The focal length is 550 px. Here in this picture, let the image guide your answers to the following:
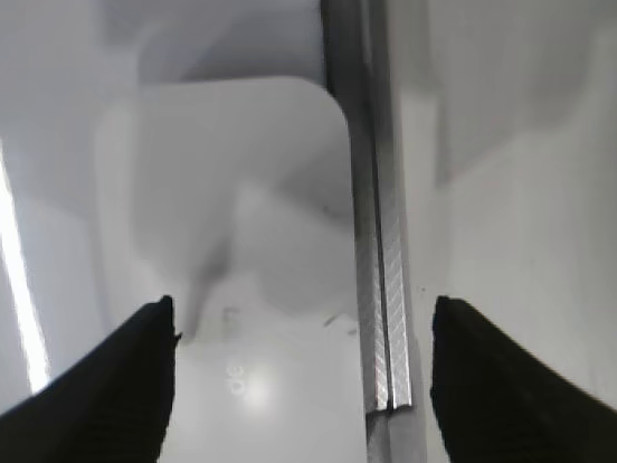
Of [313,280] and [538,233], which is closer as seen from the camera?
[313,280]

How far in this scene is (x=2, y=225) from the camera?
16.6cm

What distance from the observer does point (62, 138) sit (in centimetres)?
15.9

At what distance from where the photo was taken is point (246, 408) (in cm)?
13.8

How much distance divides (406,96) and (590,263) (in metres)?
0.07

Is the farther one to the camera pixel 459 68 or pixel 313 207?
pixel 459 68

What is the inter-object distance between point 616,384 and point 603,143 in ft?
0.25

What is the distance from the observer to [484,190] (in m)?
0.16

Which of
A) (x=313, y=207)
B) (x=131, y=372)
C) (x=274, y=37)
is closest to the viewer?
(x=131, y=372)

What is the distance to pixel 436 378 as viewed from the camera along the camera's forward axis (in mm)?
115

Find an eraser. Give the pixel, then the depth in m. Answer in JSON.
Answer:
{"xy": [230, 230], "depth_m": 0.129}

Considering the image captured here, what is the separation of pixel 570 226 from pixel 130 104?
128 mm

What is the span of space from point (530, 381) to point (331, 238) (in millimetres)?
56

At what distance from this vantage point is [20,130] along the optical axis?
0.16 metres

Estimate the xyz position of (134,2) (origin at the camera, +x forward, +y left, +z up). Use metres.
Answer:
(0.149, 0.047, 0.062)

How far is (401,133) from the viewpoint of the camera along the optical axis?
159mm

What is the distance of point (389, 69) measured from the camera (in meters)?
0.15

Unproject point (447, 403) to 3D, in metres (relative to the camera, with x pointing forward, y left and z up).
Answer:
(0.109, -0.027, -0.034)
